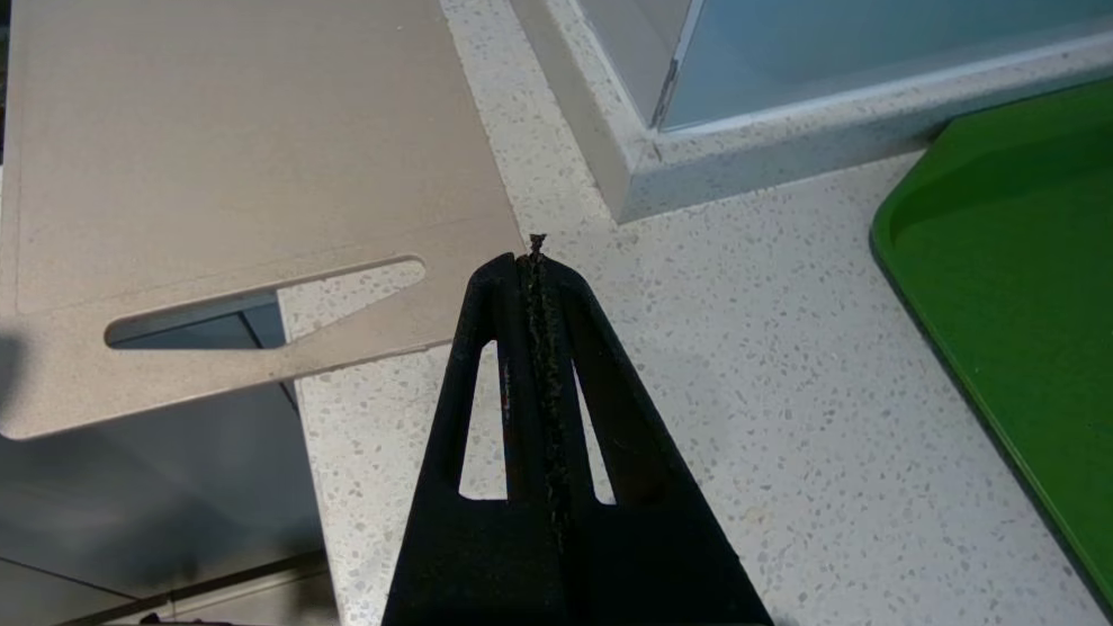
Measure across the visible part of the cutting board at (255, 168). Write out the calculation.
Actual size ≈ 26.0 cm
Endpoints: (2, 168), (499, 168)
Apparent size = 499 − 2 = 497 px
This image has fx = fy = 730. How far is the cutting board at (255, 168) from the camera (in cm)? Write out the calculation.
Depth = focal length × actual size / apparent size = 730 × 26.0 / 497 = 38.2 cm
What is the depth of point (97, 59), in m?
0.41
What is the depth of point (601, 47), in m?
0.34
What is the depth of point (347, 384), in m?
0.32
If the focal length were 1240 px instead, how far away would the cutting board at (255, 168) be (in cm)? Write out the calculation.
Depth = focal length × actual size / apparent size = 1240 × 26.0 / 497 = 64.9 cm
